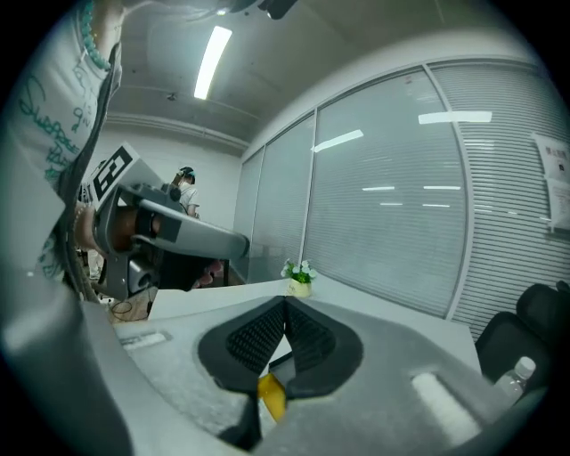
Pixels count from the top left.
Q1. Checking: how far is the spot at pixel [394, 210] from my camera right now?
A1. 0.667 m

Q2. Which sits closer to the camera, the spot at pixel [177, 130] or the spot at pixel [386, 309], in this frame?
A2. The spot at pixel [386, 309]

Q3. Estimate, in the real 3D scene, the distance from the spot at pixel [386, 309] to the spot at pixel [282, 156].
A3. 1.852 m

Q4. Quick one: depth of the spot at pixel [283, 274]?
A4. 0.668 m

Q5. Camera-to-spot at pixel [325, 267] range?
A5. 1.026 m

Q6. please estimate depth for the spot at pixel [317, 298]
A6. 0.633 m

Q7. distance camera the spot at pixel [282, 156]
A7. 1.643 m

